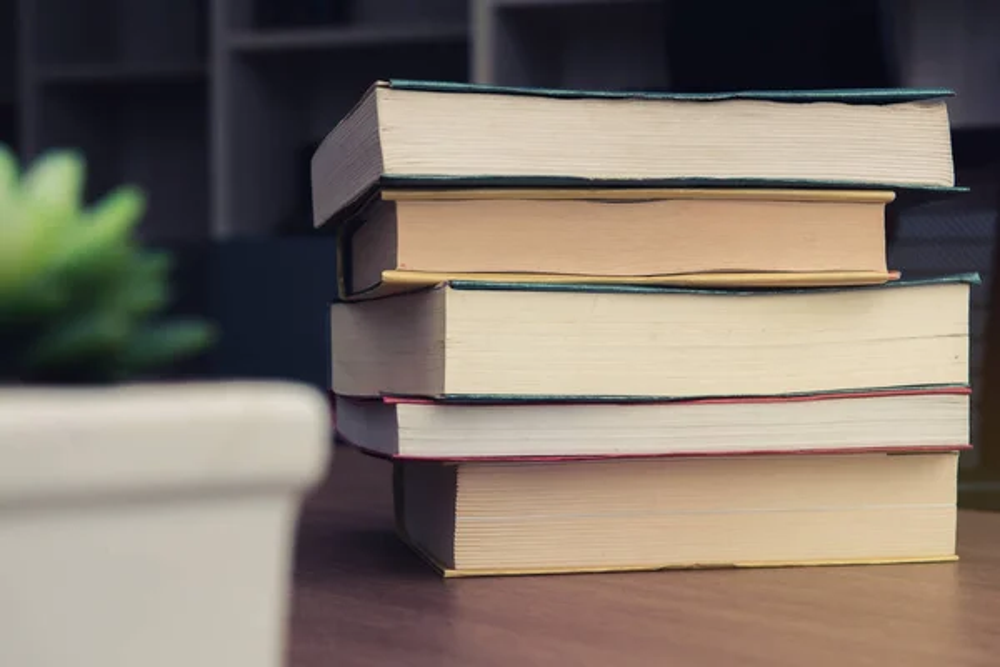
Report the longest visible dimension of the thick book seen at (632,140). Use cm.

23.4cm

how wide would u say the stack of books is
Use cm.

23.6cm

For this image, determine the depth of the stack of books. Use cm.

64.4cm

